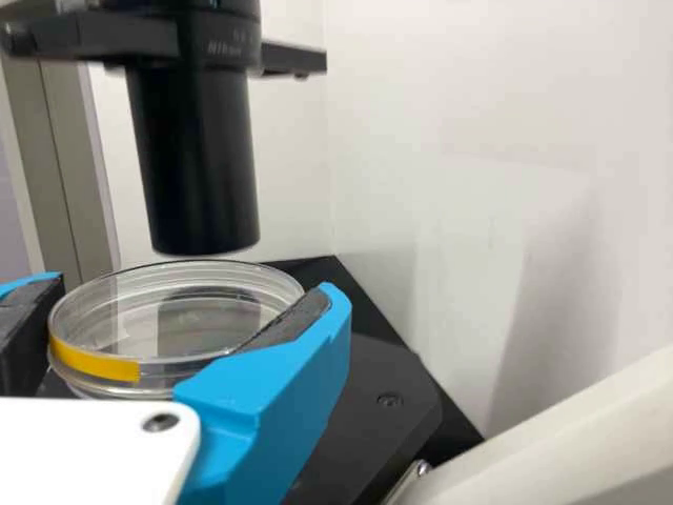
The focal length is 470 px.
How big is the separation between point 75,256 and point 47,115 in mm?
89

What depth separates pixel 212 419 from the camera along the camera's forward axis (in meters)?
0.072

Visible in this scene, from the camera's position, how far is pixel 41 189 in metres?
0.290

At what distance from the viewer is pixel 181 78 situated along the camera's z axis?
0.179 m

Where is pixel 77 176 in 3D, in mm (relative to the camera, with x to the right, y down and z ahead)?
(-164, -48, 303)

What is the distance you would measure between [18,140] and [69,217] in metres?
0.053

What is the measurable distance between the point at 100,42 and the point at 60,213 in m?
0.183

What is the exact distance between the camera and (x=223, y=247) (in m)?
0.203

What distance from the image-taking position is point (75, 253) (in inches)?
12.24

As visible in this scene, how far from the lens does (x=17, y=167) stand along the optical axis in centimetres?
28.4

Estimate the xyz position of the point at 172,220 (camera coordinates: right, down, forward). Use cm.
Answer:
(-6.8, -1.3, 19.7)

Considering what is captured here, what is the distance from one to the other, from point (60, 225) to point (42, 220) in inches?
0.42

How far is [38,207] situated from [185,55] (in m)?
0.176

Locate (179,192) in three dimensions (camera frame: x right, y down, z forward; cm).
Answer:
(-6.3, -2.4, 19.2)

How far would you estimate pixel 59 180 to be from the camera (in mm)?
297

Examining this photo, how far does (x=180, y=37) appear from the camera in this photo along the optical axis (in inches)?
6.81

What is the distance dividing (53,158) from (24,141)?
0.018 metres

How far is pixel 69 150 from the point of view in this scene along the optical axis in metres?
0.297
